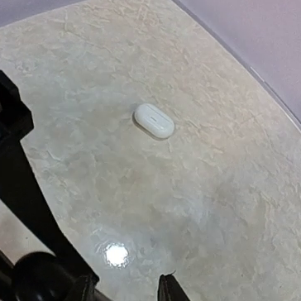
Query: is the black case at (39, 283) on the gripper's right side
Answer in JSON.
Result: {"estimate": false}
